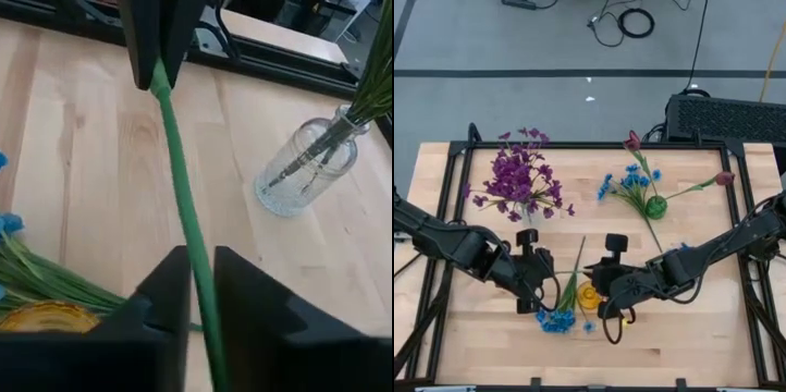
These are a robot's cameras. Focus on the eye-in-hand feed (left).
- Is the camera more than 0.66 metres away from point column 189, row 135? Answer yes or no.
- no
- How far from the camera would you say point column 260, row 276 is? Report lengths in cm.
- Somewhere near 8.5 centimetres.
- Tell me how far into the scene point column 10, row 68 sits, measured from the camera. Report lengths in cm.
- Point column 10, row 68 sits about 36.9 centimetres away.
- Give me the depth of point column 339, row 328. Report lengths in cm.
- The depth is 6.2 centimetres.
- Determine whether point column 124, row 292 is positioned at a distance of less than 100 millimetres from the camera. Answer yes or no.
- no
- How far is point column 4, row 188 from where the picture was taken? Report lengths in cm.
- Approximately 29.1 centimetres.
